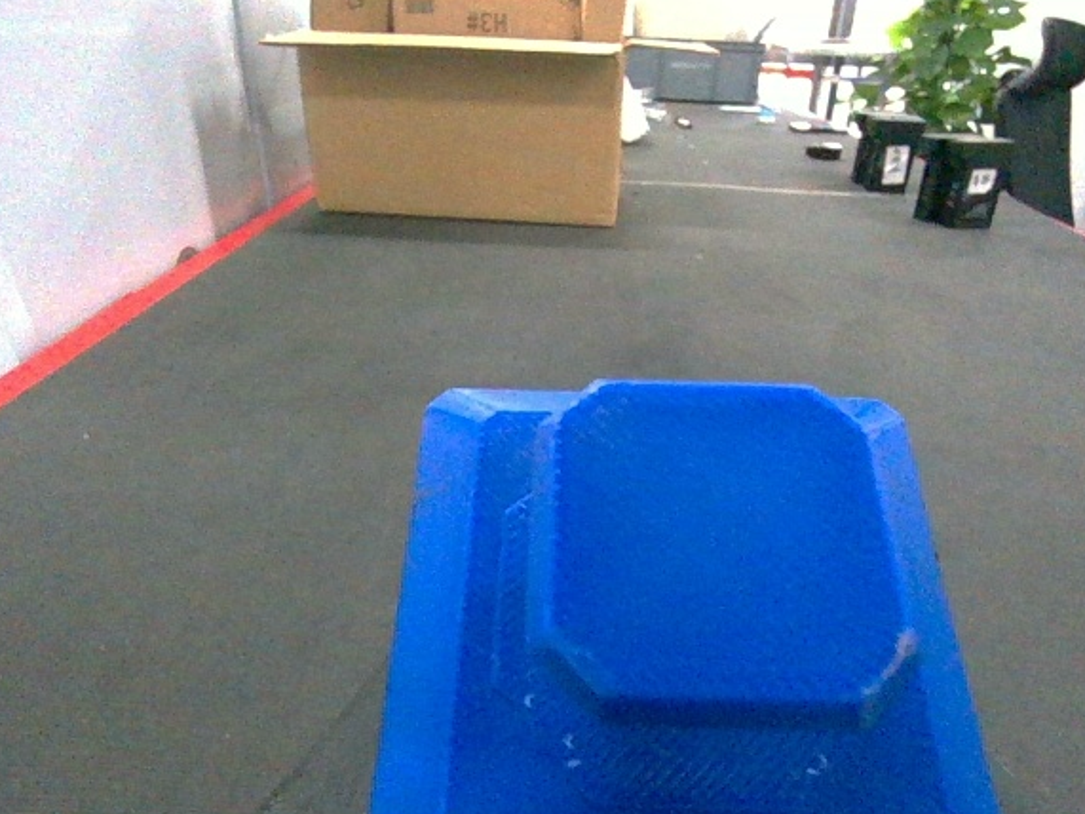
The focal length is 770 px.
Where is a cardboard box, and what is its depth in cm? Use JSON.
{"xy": [540, 12], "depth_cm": 104.7}
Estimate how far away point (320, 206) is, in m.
1.18
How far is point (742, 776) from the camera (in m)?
0.06
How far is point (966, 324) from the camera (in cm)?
86.8
